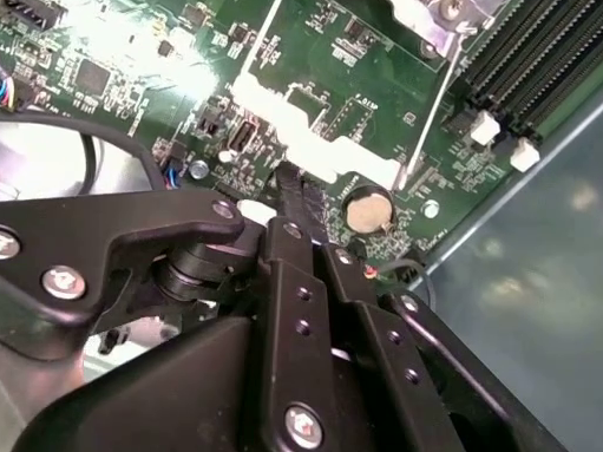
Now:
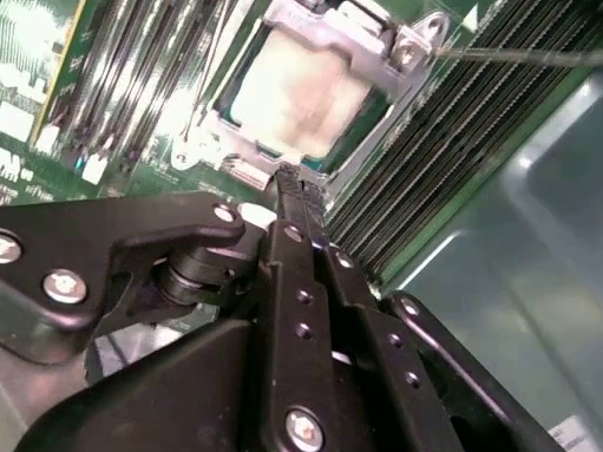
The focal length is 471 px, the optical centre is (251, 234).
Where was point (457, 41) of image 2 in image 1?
out of view
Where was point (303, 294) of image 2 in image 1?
on the gripper
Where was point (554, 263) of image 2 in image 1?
out of view
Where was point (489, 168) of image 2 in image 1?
out of view
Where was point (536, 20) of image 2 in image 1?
out of view
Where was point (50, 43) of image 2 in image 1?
out of view
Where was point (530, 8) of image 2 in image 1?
out of view
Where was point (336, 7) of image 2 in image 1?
out of view
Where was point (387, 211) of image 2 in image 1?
[554, 37]
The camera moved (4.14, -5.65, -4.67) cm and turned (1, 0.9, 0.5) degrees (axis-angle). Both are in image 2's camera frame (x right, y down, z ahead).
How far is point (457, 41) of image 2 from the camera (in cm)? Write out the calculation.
In image 1: out of view, so can't triangulate
Depth by eye ≈ 17.2 cm
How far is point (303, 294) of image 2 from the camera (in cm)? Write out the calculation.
In image 1: it moves with the camera, so can't triangulate
Depth by eye ≈ 9.4 cm
